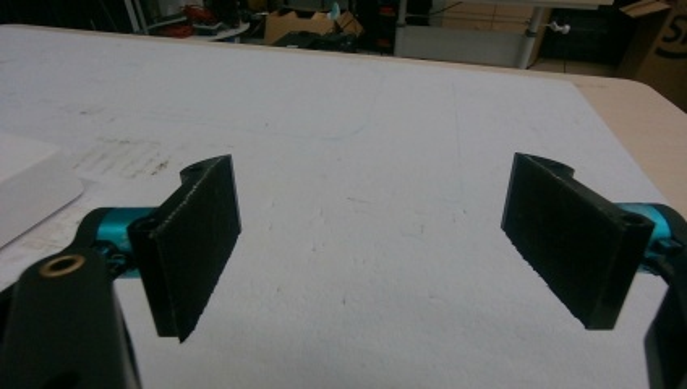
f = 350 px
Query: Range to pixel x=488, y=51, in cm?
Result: 170.3 centimetres
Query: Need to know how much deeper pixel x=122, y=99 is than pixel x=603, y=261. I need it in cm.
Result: 24.2 centimetres
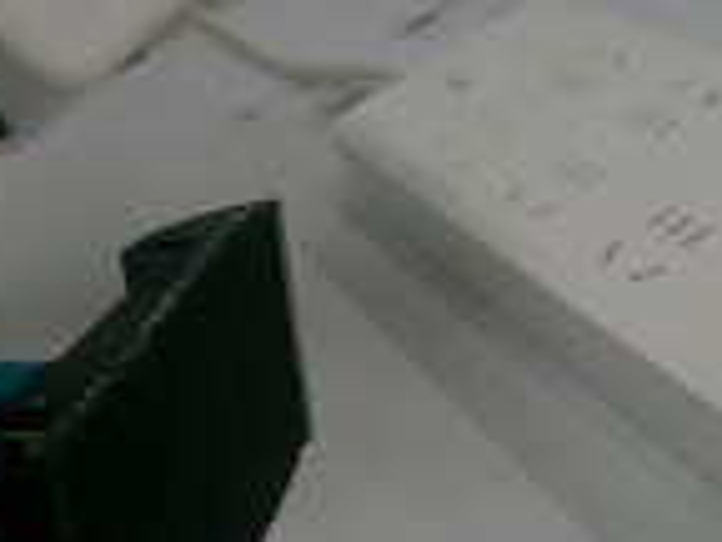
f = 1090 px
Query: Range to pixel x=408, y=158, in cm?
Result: 31.2 centimetres
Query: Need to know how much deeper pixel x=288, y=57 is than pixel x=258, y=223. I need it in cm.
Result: 38.3 centimetres
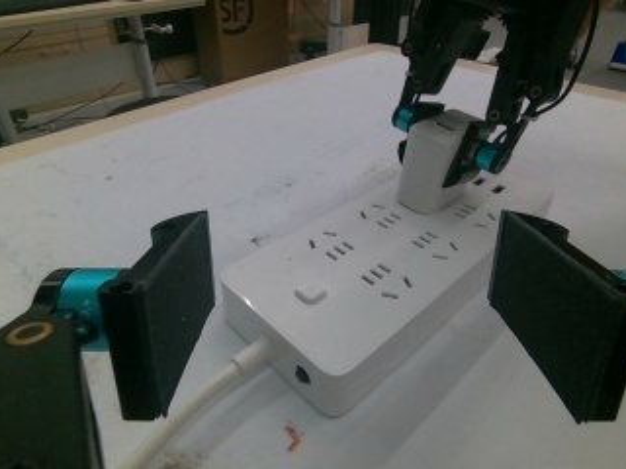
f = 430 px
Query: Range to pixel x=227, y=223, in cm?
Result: 30.2 centimetres
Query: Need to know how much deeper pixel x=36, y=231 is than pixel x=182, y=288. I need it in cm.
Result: 20.4 centimetres
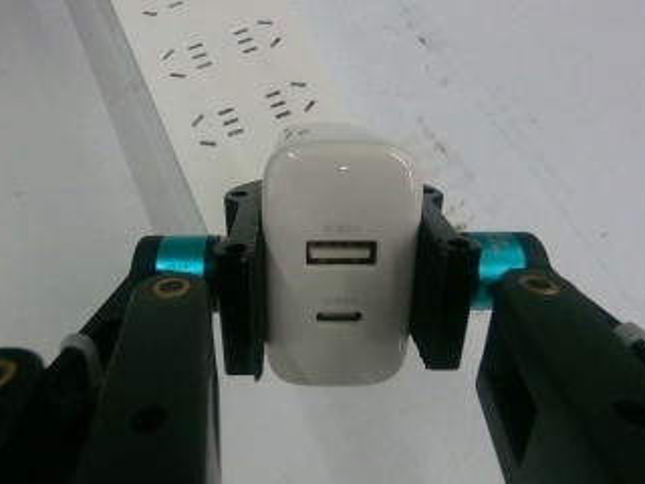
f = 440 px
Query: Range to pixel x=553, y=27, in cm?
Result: 29.2 centimetres
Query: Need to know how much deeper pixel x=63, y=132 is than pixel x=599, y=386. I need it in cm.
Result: 17.4 centimetres
